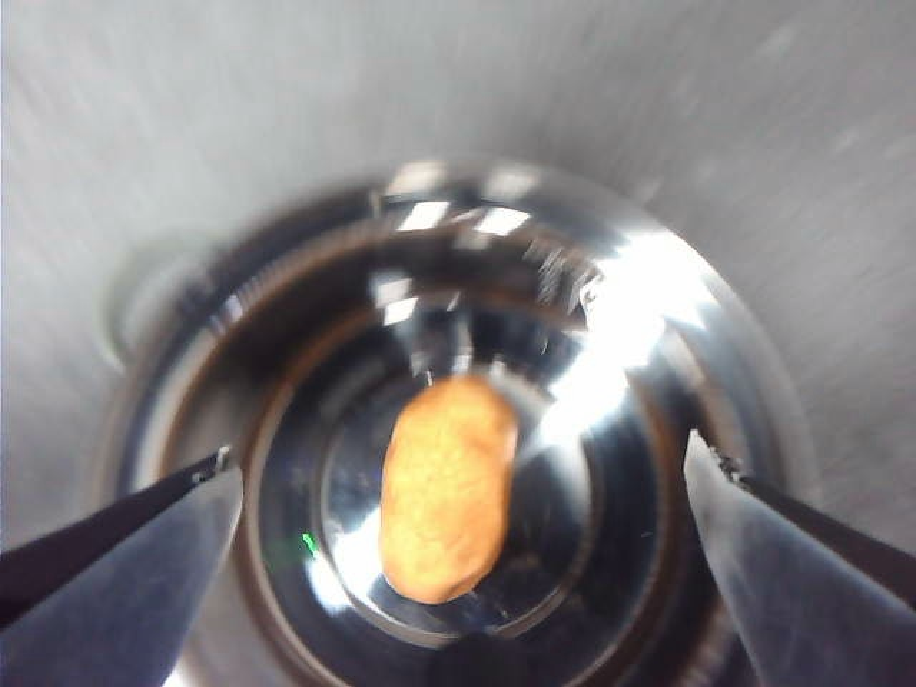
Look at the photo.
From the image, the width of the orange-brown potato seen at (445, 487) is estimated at 5.1 cm.
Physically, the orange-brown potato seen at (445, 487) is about 9.0 cm in length.
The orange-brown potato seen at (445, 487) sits 24.2 cm from the camera.
